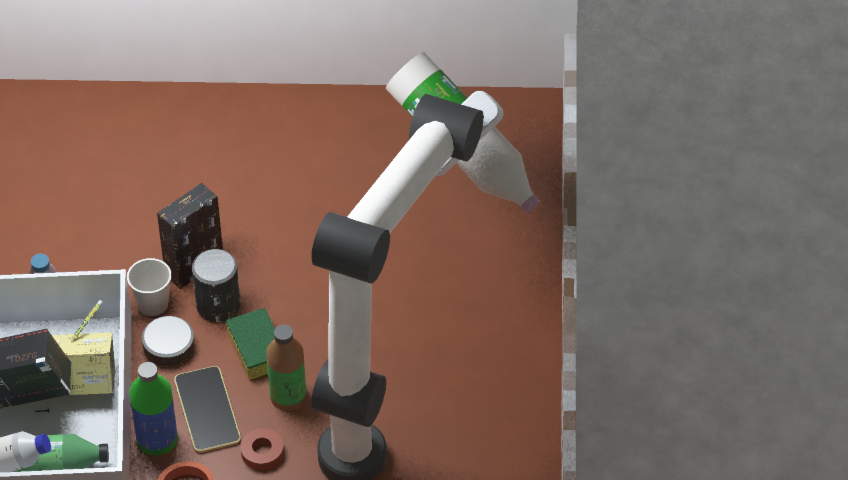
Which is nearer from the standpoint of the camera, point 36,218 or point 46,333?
point 46,333

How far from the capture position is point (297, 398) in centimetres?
490.0

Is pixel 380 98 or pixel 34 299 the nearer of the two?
pixel 34 299

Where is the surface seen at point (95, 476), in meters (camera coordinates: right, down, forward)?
(-0.511, 0.368, 4.710)

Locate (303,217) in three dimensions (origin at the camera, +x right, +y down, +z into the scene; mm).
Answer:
(-206, -38, 5174)

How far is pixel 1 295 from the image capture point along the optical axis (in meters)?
4.979

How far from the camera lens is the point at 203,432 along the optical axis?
4.883 metres

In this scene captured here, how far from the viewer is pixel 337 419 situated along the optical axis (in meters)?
4.730

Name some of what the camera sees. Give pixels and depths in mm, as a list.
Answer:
- sponge [252, 340]: 4963 mm
- cup [150, 285]: 5061 mm

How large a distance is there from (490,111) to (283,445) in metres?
0.634

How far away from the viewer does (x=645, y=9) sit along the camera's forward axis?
6557 millimetres

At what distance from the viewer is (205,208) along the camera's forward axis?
196.27 inches

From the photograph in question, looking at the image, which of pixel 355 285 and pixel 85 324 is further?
pixel 85 324

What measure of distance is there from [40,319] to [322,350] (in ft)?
1.557

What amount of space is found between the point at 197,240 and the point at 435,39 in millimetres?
581

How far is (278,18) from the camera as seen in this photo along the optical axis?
523.8 cm

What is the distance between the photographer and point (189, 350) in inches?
195.68

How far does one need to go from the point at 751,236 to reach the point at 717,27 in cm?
58.1
